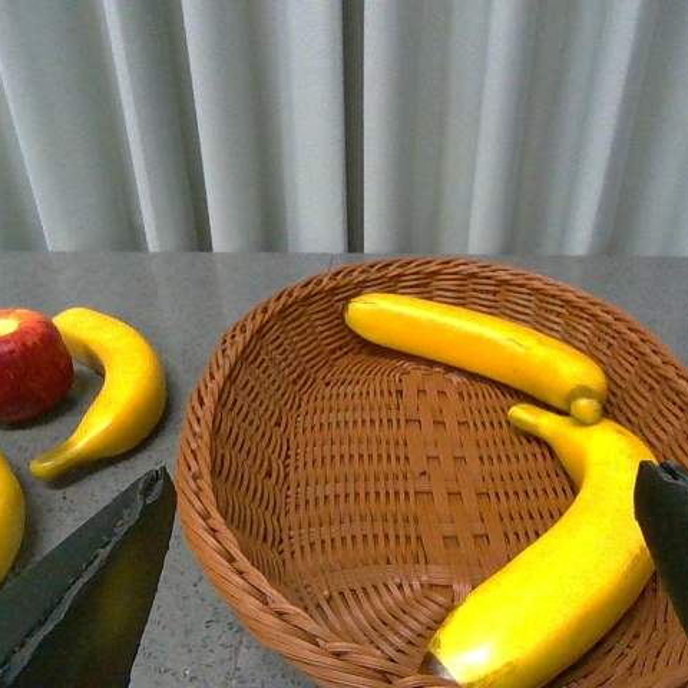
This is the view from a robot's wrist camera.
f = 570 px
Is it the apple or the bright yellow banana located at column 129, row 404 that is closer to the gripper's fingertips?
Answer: bright yellow banana
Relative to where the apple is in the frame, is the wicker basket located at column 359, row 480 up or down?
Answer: down
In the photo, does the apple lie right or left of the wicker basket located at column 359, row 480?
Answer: left
